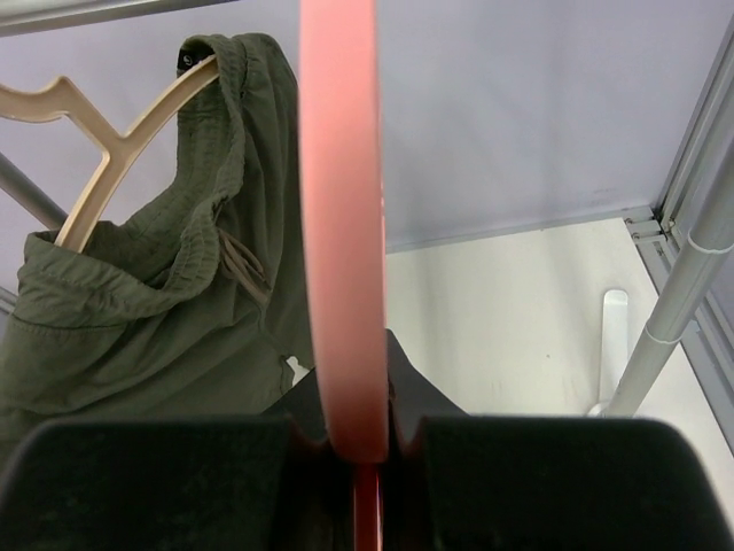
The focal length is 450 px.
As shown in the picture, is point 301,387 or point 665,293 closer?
point 301,387

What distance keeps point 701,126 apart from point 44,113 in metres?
0.686

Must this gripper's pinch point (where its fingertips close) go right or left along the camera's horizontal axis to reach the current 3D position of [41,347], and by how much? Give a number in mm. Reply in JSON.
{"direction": "left", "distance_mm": 191}

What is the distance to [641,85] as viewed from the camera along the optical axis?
533 millimetres

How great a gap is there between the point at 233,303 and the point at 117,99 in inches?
13.27

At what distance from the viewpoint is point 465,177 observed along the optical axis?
64.7 centimetres

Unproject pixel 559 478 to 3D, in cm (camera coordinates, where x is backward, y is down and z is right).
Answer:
(-3.2, 1.4, 1.3)

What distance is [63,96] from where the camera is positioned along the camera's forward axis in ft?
0.862

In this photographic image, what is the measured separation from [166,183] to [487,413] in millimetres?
541

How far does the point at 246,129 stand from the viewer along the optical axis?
0.393 meters

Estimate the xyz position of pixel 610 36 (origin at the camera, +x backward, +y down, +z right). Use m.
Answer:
(-0.481, -0.265, 0.259)

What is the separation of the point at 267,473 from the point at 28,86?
0.661 m

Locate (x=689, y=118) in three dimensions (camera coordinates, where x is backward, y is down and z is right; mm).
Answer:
(-575, -209, 412)

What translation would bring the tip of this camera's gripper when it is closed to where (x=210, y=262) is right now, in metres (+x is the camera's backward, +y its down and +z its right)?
(-0.180, -0.033, -0.117)

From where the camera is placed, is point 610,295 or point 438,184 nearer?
point 610,295

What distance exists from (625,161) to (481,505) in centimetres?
71.8

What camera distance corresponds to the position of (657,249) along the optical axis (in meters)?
0.665

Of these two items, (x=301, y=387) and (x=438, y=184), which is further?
(x=438, y=184)

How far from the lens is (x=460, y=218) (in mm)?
720

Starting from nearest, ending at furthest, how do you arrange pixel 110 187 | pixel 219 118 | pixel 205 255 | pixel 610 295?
pixel 110 187
pixel 205 255
pixel 219 118
pixel 610 295

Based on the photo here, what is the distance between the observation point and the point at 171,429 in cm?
3.4

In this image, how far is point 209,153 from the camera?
1.377 feet

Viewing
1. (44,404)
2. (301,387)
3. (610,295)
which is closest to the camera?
(301,387)

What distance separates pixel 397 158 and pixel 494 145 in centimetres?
13.2

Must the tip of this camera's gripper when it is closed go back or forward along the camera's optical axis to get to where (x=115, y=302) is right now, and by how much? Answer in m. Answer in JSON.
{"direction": "forward", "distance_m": 0.131}

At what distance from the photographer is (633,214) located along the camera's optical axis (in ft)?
2.296

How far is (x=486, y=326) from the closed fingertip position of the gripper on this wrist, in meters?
0.516
